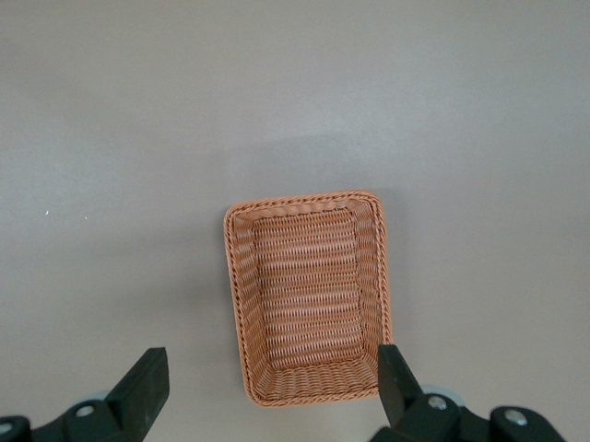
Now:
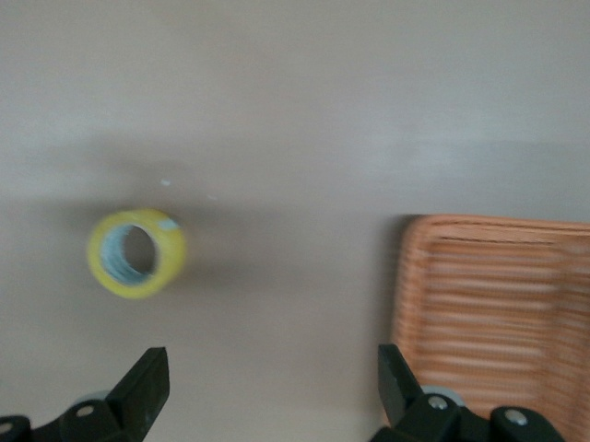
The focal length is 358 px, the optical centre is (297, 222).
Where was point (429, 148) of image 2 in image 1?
[239, 153]
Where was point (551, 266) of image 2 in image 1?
[349, 226]
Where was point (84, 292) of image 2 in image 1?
[0, 308]
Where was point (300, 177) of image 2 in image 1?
[148, 190]
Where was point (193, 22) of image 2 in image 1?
[42, 86]
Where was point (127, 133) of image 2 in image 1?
[9, 178]
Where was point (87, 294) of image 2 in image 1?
[2, 309]
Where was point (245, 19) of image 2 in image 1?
[82, 78]
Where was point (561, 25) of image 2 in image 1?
[315, 47]
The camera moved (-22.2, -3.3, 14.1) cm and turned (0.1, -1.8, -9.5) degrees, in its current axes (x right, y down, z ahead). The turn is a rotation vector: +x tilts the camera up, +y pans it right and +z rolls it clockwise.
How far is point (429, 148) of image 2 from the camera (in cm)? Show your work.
Same point in image 1: (239, 153)
Lens distortion: small
Without the rotation = (239, 153) rotated by (-0.1, 1.8, 9.5) degrees = (263, 146)
Parallax in x = 263 − 429 = -166 px
Pixels from centre = 263 − 297 = -34 px
Depth = (focal length × move right − pixels from centre × move ahead) ÷ parallax = (358 × (-22.2) − (-34) × 14.1) ÷ (-166) = (-7947.6 − (-479.4)) ÷ (-166) = -7468.2 ÷ (-166) = 45.0 cm
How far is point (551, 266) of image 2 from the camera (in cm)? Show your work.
Same point in image 1: (349, 226)
Lens distortion: small
Without the rotation = (349, 226) rotated by (-0.1, 1.8, 9.5) degrees = (359, 236)
Parallax in x = 359 − 551 = -192 px
Pixels from centre = 359 − 297 = 62 px
Depth = (focal length × move right − pixels from centre × move ahead) ÷ parallax = (358 × (-22.2) − 62 × 14.1) ÷ (-192) = (-7947.6 − 874.2) ÷ (-192) = -8821.8 ÷ (-192) = 45.9 cm
